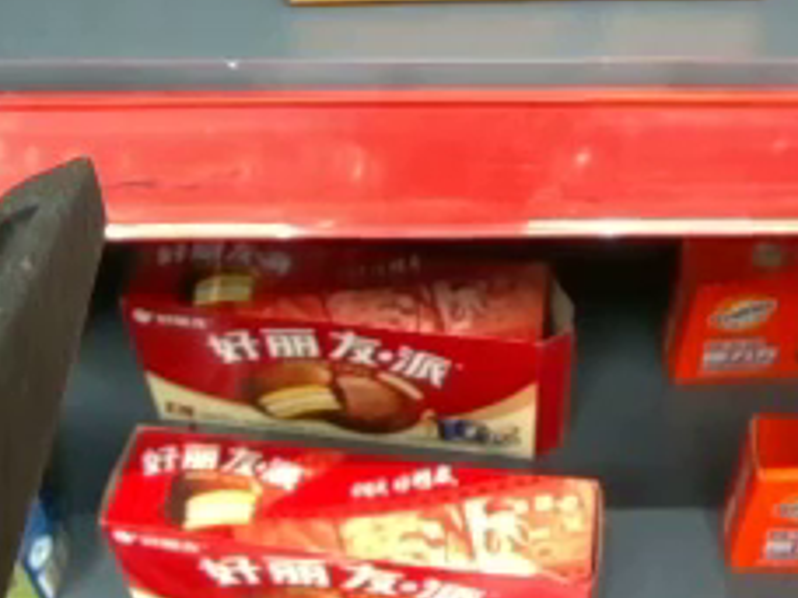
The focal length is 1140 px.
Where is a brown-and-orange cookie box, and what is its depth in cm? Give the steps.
Location: (299, 547)
Edge pixels: (104, 521), (593, 584)
Apparent size = sqrt((593 - 104)^2 + (584 - 521)^2) = 493 px
Actual size ≈ 22.0 cm
Distance = focal length * actual size / apparent size = 1140 * 22.0 / 493 = 50.9 cm
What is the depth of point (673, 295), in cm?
65.3
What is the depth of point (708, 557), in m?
0.617
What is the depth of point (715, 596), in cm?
60.4
